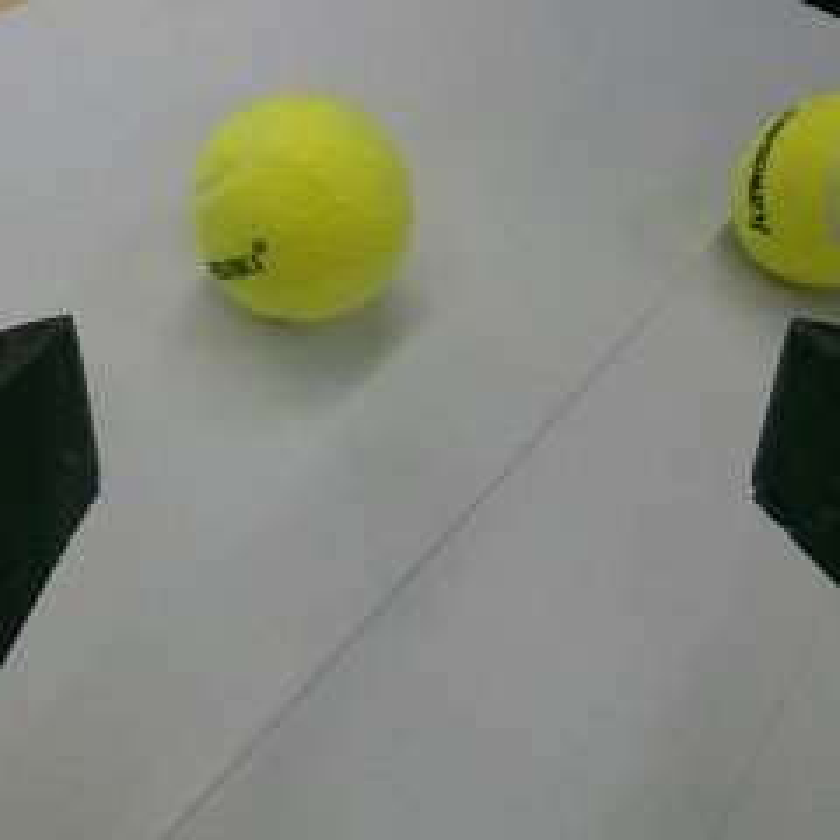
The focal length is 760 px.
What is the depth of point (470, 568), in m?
0.204
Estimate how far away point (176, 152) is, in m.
0.289
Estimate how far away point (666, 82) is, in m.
0.358
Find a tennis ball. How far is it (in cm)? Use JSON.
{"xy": [302, 215], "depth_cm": 19.9}
